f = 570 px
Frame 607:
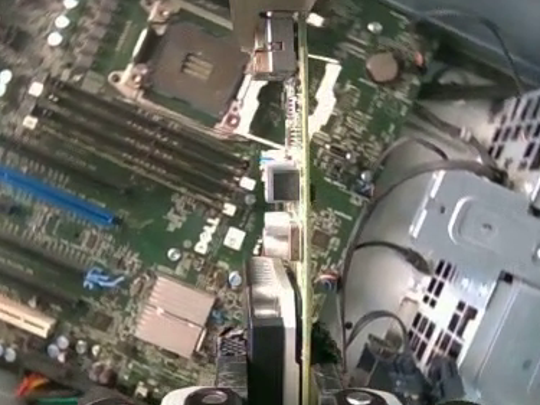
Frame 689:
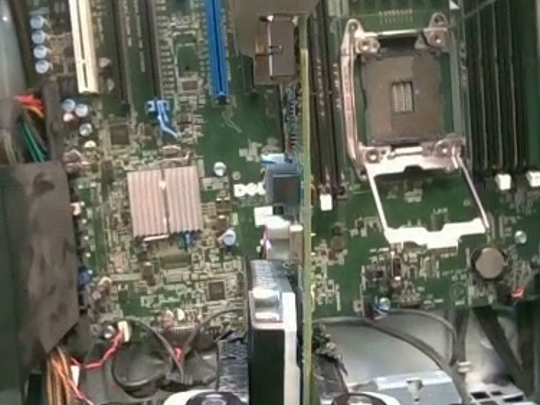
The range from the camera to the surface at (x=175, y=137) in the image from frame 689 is 36.0 cm.
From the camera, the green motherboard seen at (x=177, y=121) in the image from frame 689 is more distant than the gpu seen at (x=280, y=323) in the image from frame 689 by 22.9 cm.
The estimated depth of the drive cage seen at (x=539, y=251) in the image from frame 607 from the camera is 31.6 cm.
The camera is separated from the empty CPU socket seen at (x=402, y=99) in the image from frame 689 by 36.6 cm.
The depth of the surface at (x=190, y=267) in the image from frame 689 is 37.0 cm.
